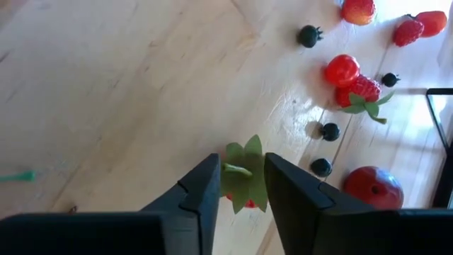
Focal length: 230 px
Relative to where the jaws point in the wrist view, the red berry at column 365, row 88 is 2.1 centimetres up.
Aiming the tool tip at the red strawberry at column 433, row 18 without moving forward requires 22.5 centimetres right and 8.0 centimetres up.
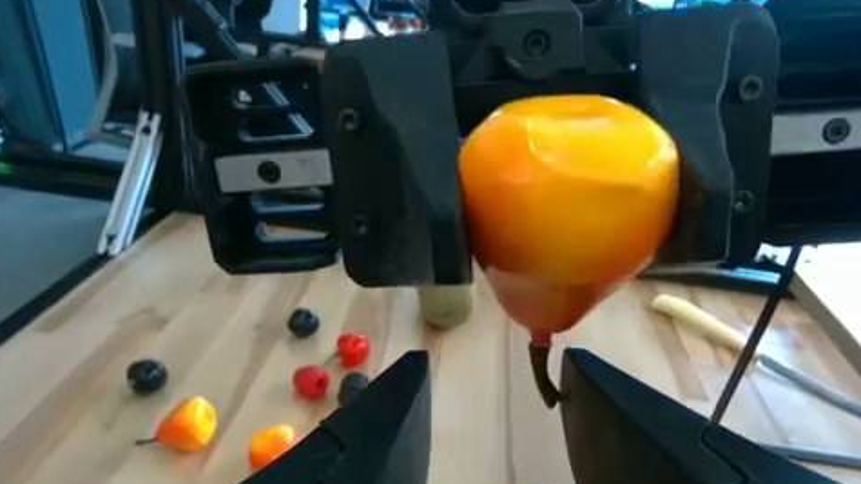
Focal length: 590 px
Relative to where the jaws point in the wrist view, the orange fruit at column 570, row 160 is 4.4 centimetres up.
